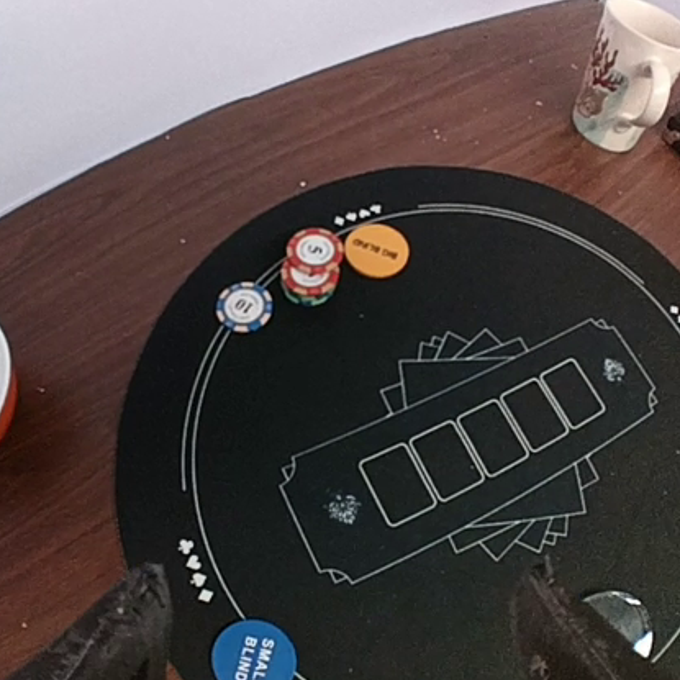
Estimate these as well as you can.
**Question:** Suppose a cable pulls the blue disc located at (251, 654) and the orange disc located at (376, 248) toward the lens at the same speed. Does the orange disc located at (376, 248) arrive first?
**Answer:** no

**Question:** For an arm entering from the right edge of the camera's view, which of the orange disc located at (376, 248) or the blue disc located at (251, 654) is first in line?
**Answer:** the orange disc

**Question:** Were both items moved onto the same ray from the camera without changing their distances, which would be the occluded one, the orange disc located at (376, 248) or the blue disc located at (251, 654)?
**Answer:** the orange disc

